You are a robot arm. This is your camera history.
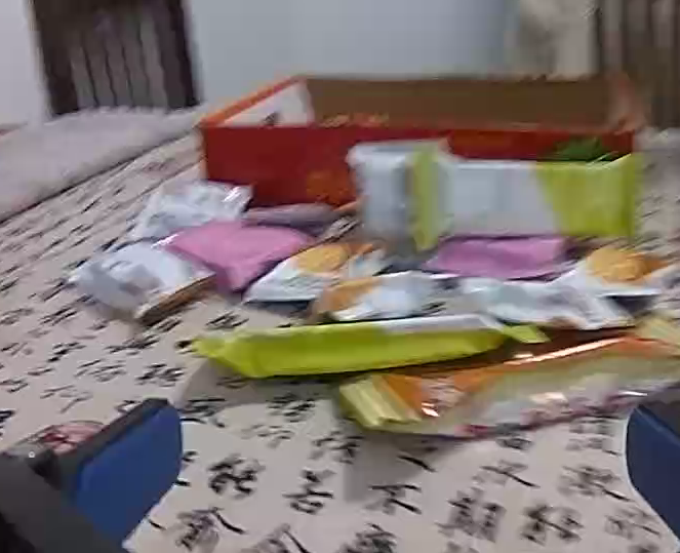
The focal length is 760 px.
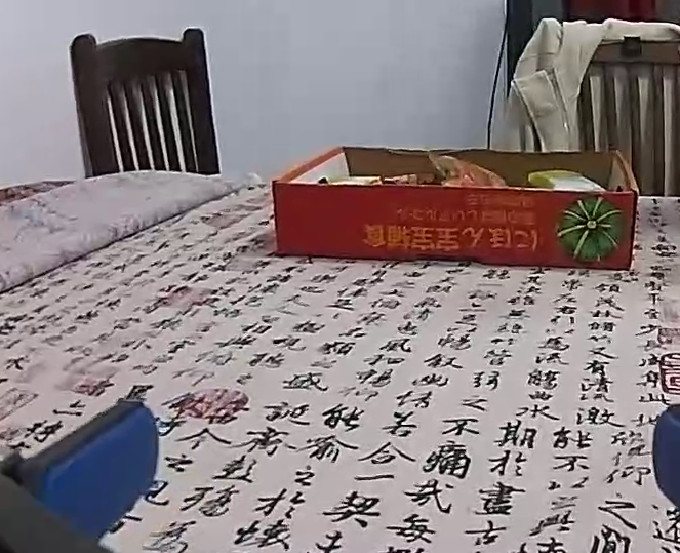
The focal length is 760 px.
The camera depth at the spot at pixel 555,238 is 62.7 cm.
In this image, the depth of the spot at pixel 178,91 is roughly 150.2 cm.
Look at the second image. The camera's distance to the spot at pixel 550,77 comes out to 147.1 cm.
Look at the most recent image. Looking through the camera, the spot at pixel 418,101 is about 218.9 cm away.
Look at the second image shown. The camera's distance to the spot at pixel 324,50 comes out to 219.5 cm.
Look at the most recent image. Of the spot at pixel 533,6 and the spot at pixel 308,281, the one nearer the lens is the spot at pixel 308,281.
